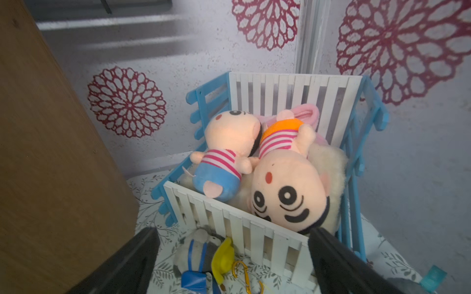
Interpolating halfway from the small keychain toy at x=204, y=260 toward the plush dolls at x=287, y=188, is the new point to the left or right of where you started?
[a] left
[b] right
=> b
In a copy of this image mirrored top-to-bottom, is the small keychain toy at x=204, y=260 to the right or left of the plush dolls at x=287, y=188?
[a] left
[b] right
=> a
